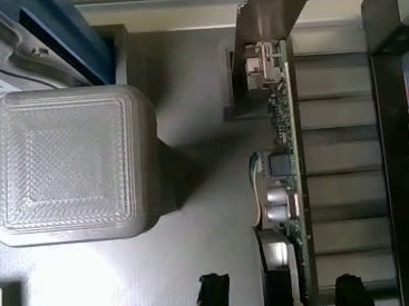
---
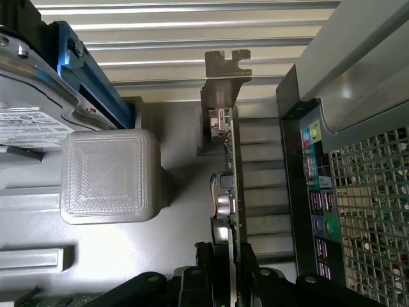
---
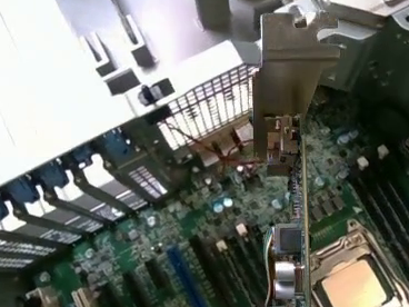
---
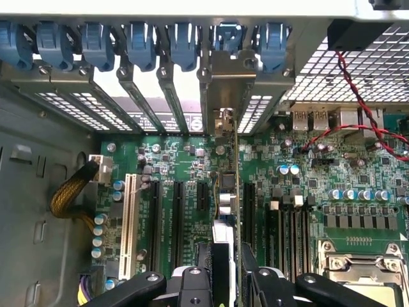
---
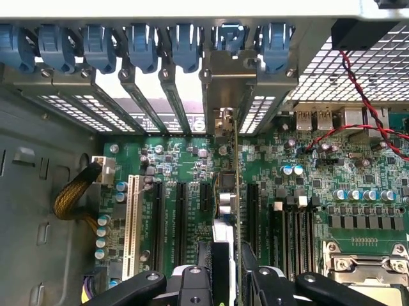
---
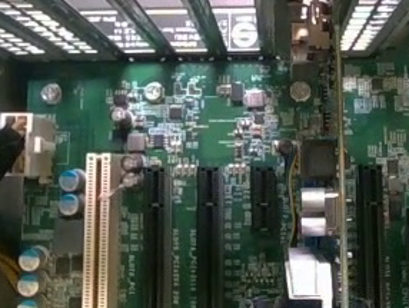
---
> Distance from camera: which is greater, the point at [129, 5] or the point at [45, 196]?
point at [45, 196]
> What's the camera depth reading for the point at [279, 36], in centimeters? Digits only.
18.2
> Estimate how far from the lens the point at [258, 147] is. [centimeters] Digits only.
22.4
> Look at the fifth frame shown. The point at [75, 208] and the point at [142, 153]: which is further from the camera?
point at [142, 153]
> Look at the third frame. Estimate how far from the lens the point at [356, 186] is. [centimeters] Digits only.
36.2
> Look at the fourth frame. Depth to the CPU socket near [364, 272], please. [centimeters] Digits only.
20.6
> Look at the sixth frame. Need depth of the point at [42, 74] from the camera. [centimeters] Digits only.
23.5
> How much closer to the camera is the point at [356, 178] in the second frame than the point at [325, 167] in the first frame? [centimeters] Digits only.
8.0
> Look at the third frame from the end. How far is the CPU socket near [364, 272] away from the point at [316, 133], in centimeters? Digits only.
12.3
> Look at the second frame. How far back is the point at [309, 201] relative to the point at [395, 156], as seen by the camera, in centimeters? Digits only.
8.9
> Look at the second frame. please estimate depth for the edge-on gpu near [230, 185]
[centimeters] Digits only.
13.5
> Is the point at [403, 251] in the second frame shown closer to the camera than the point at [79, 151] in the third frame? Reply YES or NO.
YES
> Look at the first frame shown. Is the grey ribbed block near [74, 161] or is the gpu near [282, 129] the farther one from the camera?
gpu
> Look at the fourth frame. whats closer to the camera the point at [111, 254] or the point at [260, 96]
point at [260, 96]
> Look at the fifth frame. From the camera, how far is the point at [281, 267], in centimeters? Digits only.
21.0
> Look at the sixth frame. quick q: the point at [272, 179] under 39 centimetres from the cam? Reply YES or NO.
YES
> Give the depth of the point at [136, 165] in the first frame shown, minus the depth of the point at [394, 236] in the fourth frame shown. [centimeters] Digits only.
-13.5
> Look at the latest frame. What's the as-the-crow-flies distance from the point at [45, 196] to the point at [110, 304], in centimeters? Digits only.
5.0
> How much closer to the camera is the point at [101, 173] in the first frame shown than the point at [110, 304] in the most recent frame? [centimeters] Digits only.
13.9
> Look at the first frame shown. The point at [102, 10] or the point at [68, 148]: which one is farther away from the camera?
point at [102, 10]
